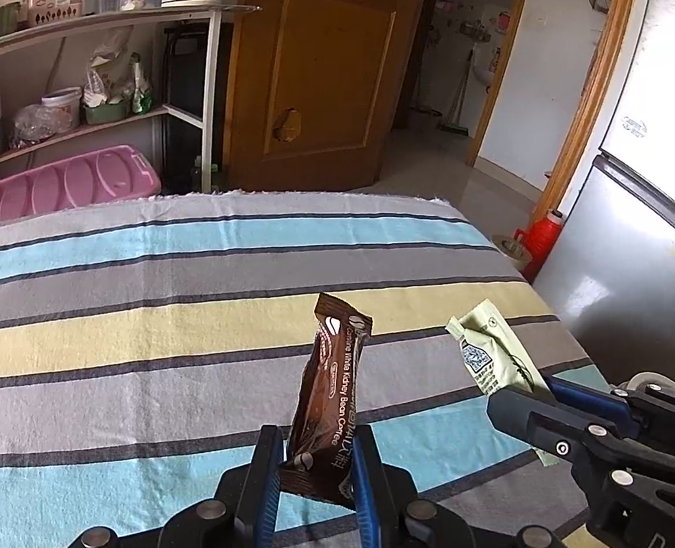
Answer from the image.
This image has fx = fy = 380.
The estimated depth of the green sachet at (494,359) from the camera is 15cm.
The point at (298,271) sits 28cm from the camera.
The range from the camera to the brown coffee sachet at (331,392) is 12cm.
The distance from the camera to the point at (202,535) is 6cm.
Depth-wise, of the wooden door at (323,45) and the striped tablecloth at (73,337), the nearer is the striped tablecloth.
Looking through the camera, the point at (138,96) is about 95cm away.
